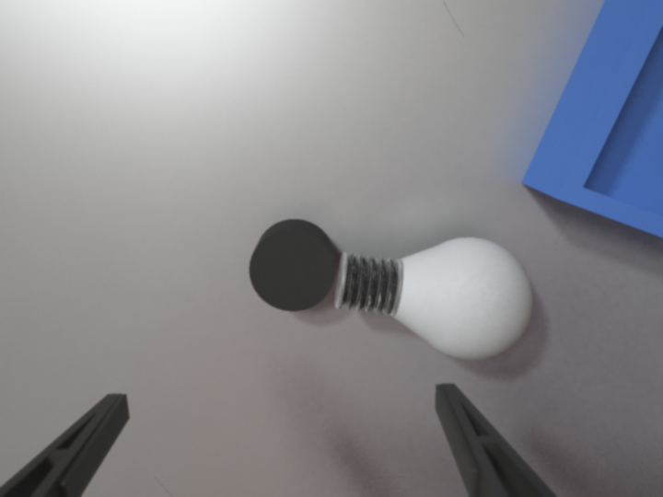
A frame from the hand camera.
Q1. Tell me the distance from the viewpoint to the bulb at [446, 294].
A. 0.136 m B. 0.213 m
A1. B

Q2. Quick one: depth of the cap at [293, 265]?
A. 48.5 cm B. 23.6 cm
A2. B

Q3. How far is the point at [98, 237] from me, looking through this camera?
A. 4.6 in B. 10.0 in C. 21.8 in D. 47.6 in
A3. B

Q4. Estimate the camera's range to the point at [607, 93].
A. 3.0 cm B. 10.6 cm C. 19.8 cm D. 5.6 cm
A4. C

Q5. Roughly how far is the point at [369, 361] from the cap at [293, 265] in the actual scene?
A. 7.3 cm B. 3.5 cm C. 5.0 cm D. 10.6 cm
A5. A

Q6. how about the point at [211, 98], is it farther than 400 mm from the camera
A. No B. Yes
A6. A

